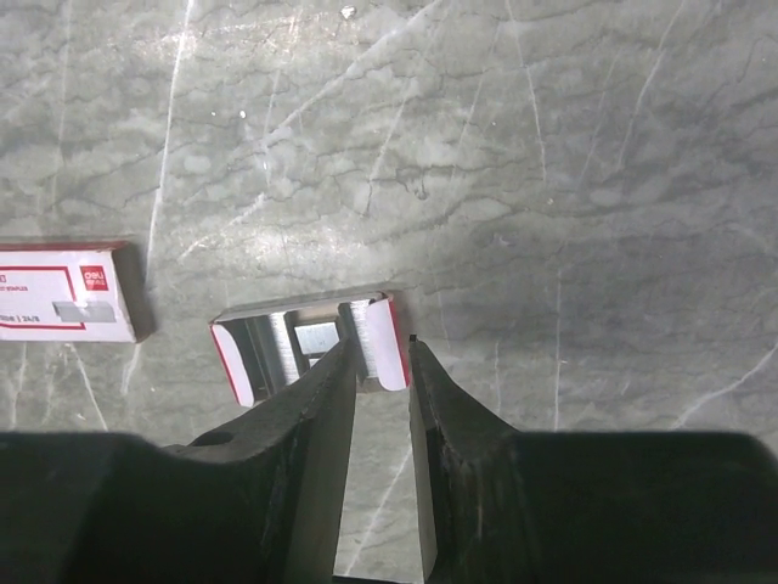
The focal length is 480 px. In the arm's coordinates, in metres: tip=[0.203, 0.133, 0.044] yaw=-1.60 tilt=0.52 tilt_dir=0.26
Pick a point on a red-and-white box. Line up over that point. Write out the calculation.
Red-and-white box: pixel (68, 291)
Going straight down, the gripper lands at: (396, 312)
Gap right in the image ≈ -0.128 m
Gap up in the image ≈ 0.003 m
Image right, in the arm's axes = (cos(yaw), sin(yaw)) = (cos(-1.60), sin(-1.60)) = (-0.029, -1.000)
Image up, in the arm's axes = (-sin(yaw), cos(yaw)) = (1.000, -0.029)
Move = gap right * image right + gap up * image up = -0.128 * (-0.029, -1.000) + 0.003 * (1.000, -0.029) = (0.007, 0.128) m
Target = tip + move = (0.203, 0.133) + (0.007, 0.128) = (0.210, 0.261) m
Distance to move = sqrt(0.007^2 + 0.128^2) = 0.128 m
Lined up before moving (within 0.02 m)? 0.128 >= 0.02, so no
